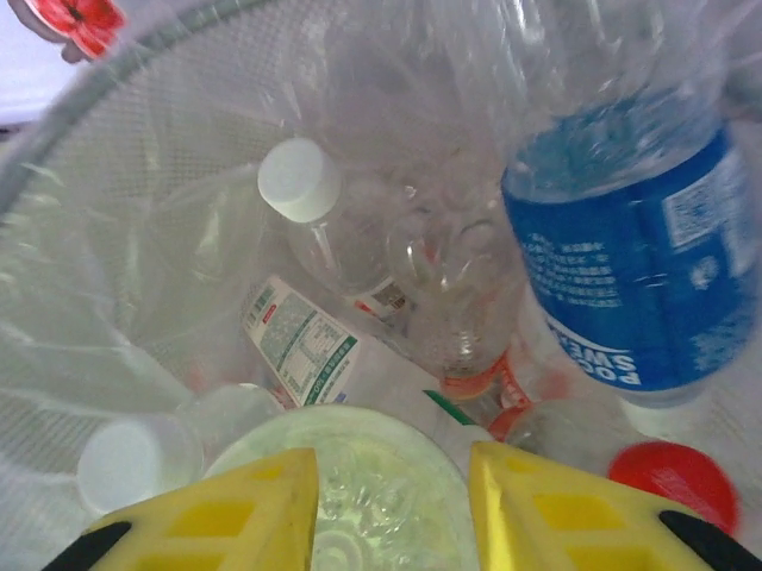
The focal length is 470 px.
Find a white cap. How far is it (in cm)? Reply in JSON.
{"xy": [298, 179], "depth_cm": 18.8}
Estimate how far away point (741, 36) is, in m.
0.241
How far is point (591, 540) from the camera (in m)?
0.058
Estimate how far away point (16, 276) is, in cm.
15.0
